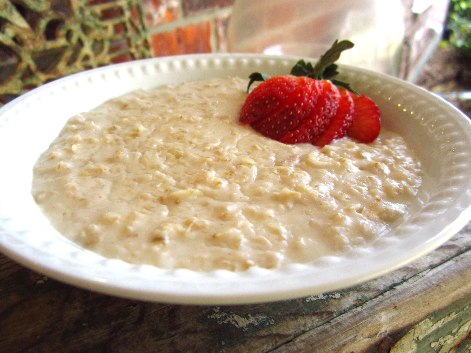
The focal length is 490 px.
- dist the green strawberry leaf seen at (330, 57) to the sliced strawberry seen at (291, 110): 4cm
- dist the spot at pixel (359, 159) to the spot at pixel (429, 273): 5cm
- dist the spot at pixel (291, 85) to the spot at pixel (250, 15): 14cm
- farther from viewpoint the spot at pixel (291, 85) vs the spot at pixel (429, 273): the spot at pixel (291, 85)
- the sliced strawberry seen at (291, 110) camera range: 19cm
